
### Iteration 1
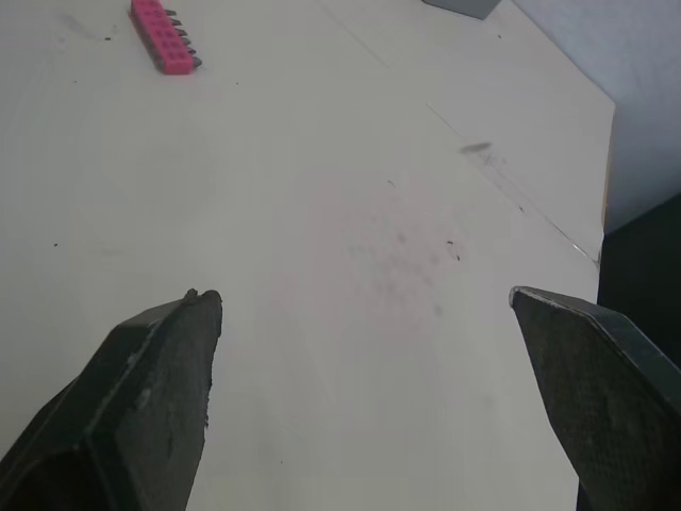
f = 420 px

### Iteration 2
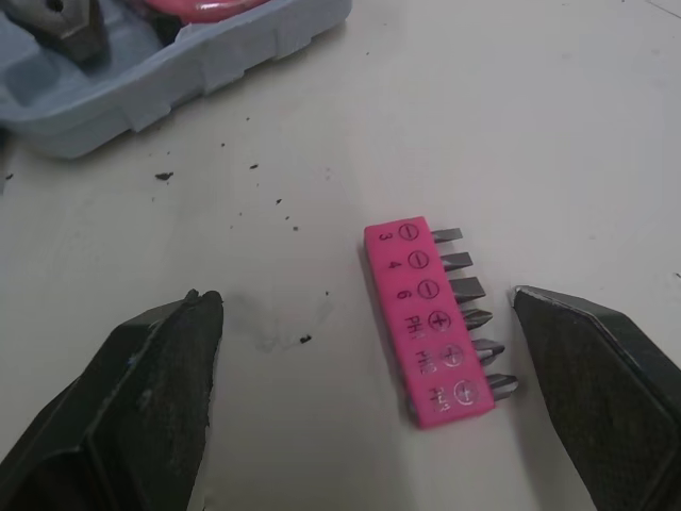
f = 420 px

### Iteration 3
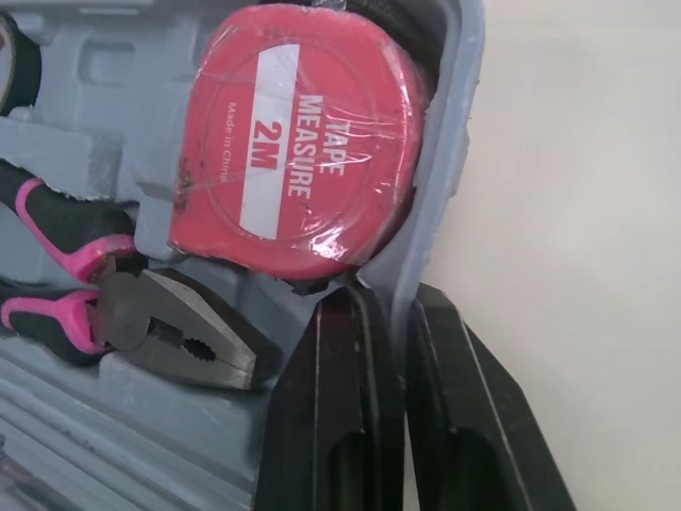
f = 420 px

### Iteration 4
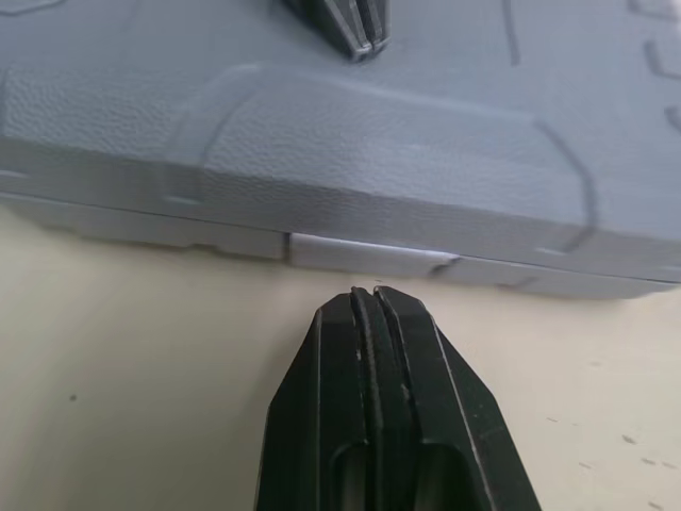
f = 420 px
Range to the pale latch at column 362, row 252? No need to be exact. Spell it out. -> Ten centimetres.
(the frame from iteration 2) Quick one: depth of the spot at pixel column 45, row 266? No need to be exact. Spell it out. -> Eleven centimetres.
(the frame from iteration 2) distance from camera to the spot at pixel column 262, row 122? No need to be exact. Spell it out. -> Thirteen centimetres.
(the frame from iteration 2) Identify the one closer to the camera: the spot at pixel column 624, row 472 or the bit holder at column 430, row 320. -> The spot at pixel column 624, row 472.
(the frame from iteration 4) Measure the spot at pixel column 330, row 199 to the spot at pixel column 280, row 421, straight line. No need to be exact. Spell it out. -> Four centimetres.
